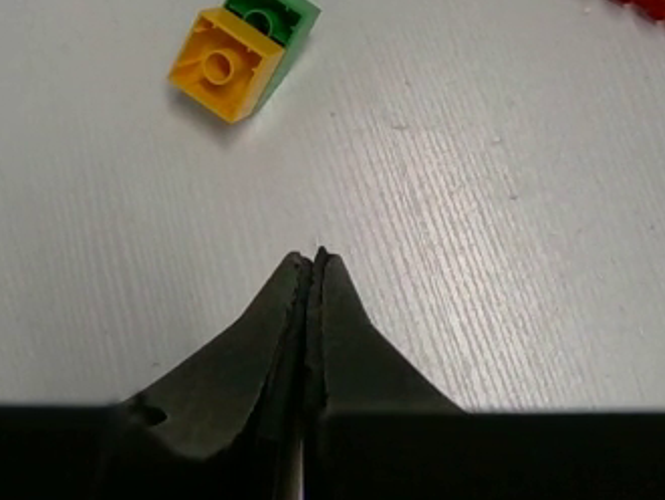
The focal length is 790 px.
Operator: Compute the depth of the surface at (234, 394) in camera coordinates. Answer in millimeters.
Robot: Somewhere near 85 mm.
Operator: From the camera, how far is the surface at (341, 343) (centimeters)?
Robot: 10.2 cm or so.
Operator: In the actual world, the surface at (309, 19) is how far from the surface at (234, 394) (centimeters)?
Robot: Just about 24.2 cm.
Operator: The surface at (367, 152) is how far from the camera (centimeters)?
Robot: 32.7 cm, roughly.
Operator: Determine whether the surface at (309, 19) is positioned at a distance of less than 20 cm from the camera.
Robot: No
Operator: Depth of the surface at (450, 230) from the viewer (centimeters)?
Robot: The depth is 32.3 cm.
